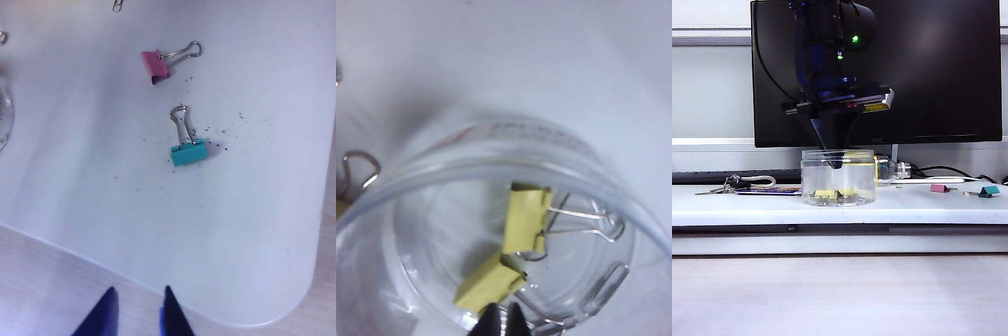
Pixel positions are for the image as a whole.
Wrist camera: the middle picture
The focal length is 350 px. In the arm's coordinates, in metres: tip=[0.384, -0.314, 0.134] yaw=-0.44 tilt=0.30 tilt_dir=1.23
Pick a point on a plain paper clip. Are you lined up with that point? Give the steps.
Plain paper clip: pixel (608, 283)
Where the gripper would land: (520, 249)
Error right in the picture ≈ 0.036 m
Error up in the picture ≈ -0.018 m
Picture right, in the arm's axes = (cos(yaw), sin(yaw)) = (cos(-0.44), sin(-0.44)) = (0.905, -0.426)
Picture up, in the arm's axes = (-sin(yaw), cos(yaw)) = (0.426, 0.905)
Move = error right × picture right + error up × picture up = 0.036 × (0.905, -0.426) + (-0.018) × (0.426, 0.905) = (0.025, -0.032) m
New position = tip + move = (0.384, -0.314) + (0.025, -0.032) = (0.409, -0.346) m
Length of the move = √(0.025² + (-0.032)²) = 0.041 m
Lined up (within 0.02 m)? 0.041 ≥ 0.02, so no
